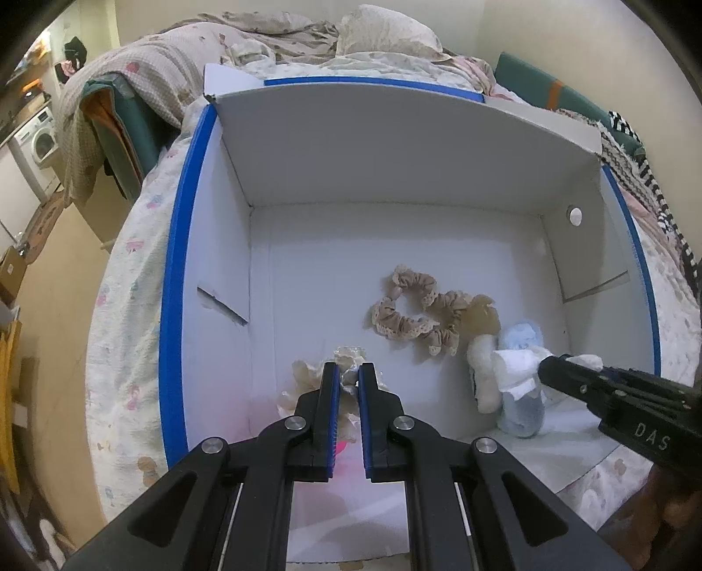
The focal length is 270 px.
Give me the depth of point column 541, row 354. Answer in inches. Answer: 5.6 inches.
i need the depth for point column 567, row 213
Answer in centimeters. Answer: 21.8 centimeters.
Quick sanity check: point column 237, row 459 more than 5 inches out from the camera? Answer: No.
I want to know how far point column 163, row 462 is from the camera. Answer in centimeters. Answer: 15.3 centimeters.
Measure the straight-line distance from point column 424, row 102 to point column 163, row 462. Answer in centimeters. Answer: 32.6 centimeters.
